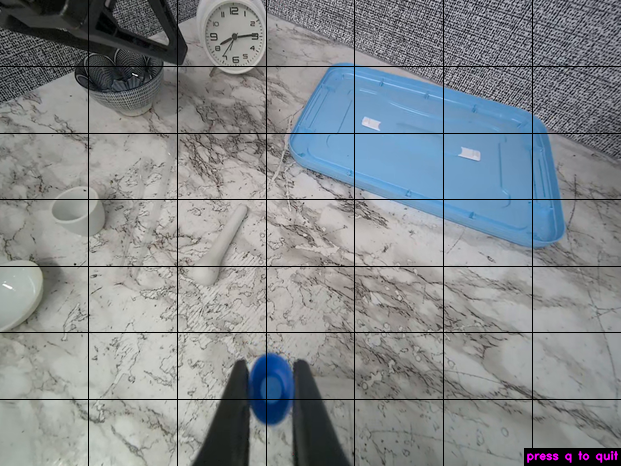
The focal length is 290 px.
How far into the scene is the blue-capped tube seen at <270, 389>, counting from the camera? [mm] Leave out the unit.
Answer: 88
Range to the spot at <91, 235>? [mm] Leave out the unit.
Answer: 282
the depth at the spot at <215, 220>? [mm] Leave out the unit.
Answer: 315
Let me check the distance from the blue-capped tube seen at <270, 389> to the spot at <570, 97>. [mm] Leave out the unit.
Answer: 618
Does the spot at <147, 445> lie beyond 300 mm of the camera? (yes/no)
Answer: no
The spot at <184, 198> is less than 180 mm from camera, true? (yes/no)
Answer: no
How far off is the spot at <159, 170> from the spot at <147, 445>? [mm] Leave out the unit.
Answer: 270
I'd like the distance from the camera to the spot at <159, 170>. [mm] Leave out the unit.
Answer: 340
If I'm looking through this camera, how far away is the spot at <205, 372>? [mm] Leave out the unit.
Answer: 240
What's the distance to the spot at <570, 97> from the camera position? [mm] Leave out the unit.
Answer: 486
